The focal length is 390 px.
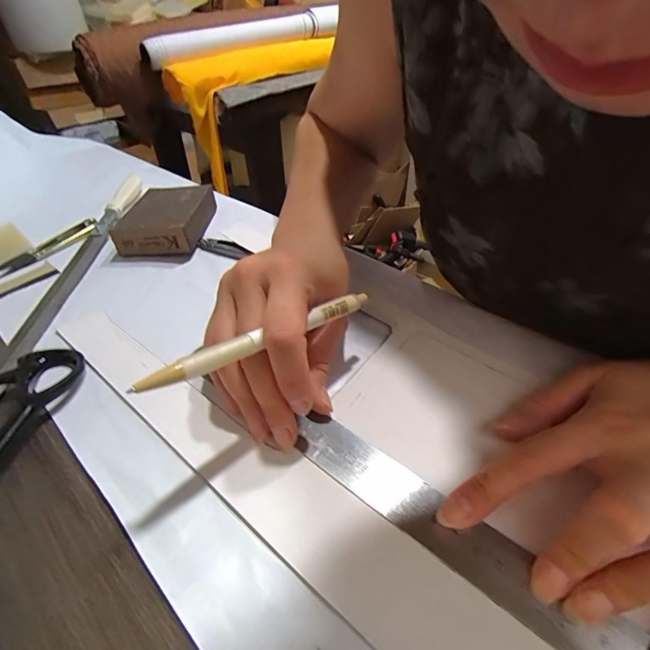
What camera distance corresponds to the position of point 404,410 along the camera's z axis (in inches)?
8.98

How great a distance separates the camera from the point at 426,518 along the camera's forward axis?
0.183m

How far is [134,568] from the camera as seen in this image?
17.1 centimetres

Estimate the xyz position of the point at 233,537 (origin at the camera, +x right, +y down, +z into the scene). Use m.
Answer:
(-0.042, 0.097, 0.178)

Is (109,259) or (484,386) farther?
(109,259)

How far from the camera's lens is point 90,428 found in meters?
0.225

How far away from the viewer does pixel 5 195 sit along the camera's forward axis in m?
0.601

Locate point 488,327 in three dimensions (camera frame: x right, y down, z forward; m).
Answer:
(0.117, 0.002, 0.279)

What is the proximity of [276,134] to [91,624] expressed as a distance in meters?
0.984

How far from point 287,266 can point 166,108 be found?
953mm

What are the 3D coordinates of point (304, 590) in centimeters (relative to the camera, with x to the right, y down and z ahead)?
(-0.8, 11.0, 16.2)

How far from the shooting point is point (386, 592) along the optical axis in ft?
0.527

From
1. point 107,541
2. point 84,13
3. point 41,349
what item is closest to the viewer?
point 107,541

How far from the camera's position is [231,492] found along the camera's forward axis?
0.193m

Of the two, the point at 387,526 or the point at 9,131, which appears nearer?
the point at 387,526

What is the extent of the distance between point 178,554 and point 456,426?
15.3cm

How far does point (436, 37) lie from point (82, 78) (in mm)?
833

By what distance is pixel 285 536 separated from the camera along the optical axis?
0.584 feet

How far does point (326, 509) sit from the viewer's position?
7.35 inches

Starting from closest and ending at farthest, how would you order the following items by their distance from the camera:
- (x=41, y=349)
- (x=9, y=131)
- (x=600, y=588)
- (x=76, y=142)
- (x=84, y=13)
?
(x=600, y=588), (x=41, y=349), (x=9, y=131), (x=76, y=142), (x=84, y=13)

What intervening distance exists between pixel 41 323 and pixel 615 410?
0.367m

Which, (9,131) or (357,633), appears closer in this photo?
(357,633)

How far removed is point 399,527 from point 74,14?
2.268m
